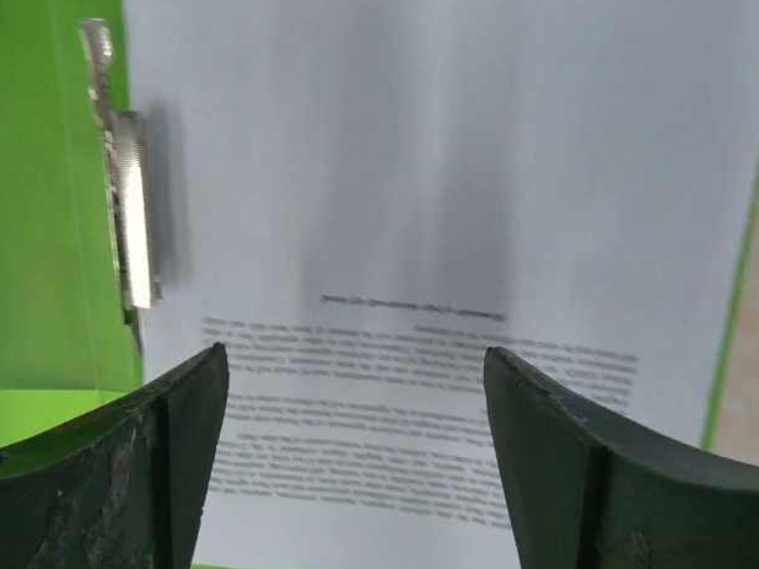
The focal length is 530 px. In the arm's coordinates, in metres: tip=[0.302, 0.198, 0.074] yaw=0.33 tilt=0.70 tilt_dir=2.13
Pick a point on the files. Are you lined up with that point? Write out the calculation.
Files: at (439, 170)
Where the gripper would land if lowered straight down: (386, 308)
Error right in the image ≈ 0.018 m
Error up in the image ≈ 0.052 m
Image right, in the arm's axes = (cos(yaw), sin(yaw)) = (cos(0.33), sin(0.33)) = (0.946, 0.324)
Image up, in the arm's axes = (-sin(yaw), cos(yaw)) = (-0.324, 0.946)
Move = error right × image right + error up × image up = 0.018 × (0.946, 0.324) + 0.052 × (-0.324, 0.946) = (0.000, 0.055) m
Goal = tip + move = (0.302, 0.198) + (0.000, 0.055) = (0.302, 0.253) m
Distance to move = √(0.000² + 0.055²) = 0.055 m
Lined up (within 0.02 m)? 0.055 ≥ 0.02, so no
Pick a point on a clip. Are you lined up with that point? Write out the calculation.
Clip: at (129, 207)
Where the gripper would land if lowered straight down: (386, 308)
Error right in the image ≈ -0.091 m
Error up in the image ≈ 0.039 m
Image right, in the arm's axes = (cos(yaw), sin(yaw)) = (cos(0.33), sin(0.33)) = (0.946, 0.324)
Image up, in the arm's axes = (-sin(yaw), cos(yaw)) = (-0.324, 0.946)
Move = error right × image right + error up × image up = -0.091 × (0.946, 0.324) + 0.039 × (-0.324, 0.946) = (-0.099, 0.007) m
Goal = tip + move = (0.302, 0.198) + (-0.099, 0.007) = (0.203, 0.205) m
Distance to move = √((-0.099)² + 0.007²) = 0.099 m
Lined up (within 0.02 m)? 0.099 ≥ 0.02, so no
